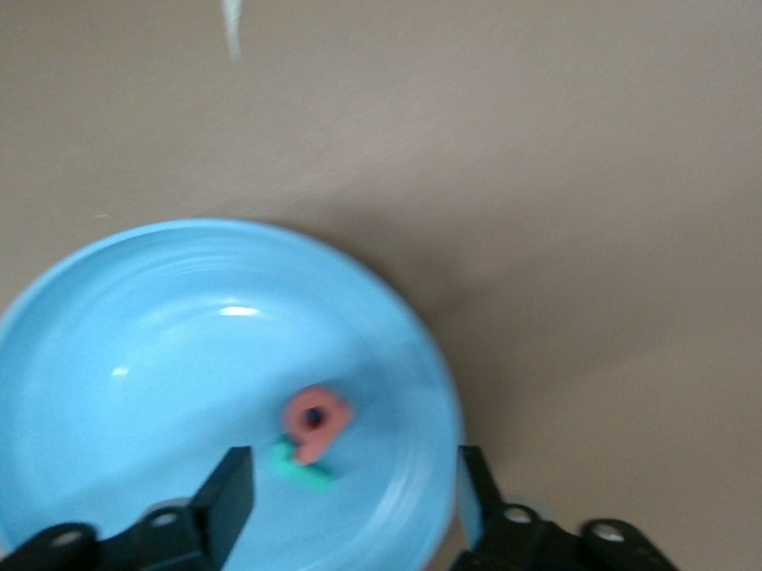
Query: Report the distance the blue plate at pixel [143, 357] lies ahead of the fingertips along the gripper's heading. I need it in cm. Format: JSON
Result: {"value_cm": 4.1}
Query: what sideways move puts the gripper in line with the blue plate at pixel [143, 357] in cm? Format: JSON Count right as positive.
Result: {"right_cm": -9.6}
Query: How big a vertical shift, in the end effector's frame, aims the gripper at the blue plate at pixel [143, 357] in cm? Format: JSON Positive means down.
Result: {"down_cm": -2.9}
